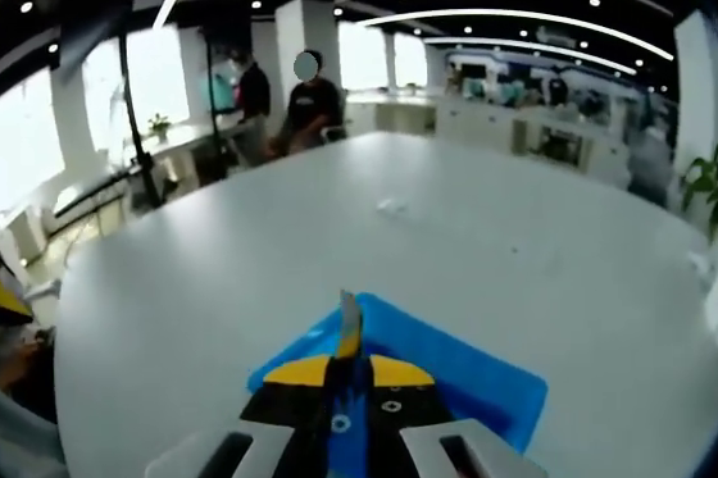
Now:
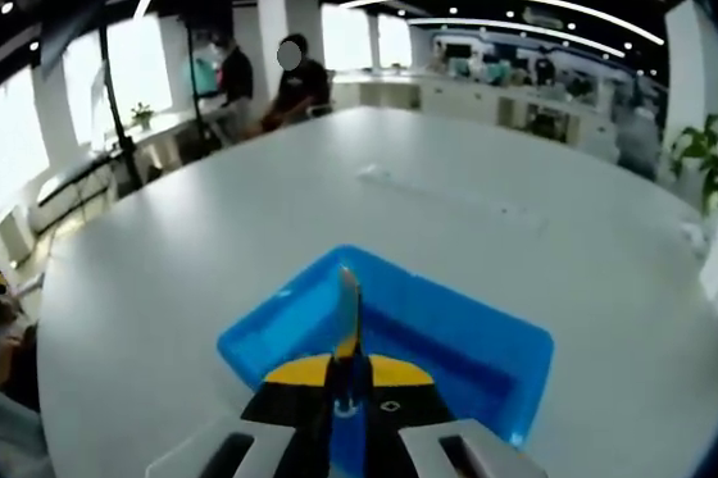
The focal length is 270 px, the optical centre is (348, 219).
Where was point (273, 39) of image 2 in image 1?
[290, 55]
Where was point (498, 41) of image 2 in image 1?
[512, 61]
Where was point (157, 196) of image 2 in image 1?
[173, 219]
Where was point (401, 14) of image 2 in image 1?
[417, 33]
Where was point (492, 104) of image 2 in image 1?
[506, 127]
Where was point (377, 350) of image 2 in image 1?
hidden
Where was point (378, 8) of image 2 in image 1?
[395, 27]
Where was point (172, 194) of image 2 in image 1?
[188, 217]
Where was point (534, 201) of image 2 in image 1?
[544, 237]
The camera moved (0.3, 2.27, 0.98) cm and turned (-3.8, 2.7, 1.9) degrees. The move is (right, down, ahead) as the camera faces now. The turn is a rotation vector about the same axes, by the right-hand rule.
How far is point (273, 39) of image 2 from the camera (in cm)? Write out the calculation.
In image 1: (290, 55)
Lens distortion: too large to triangulate
Depth ~ 282.3 cm
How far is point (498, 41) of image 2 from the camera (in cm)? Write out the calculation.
In image 1: (512, 61)
Lens distortion: too large to triangulate
Depth ~ 369.2 cm
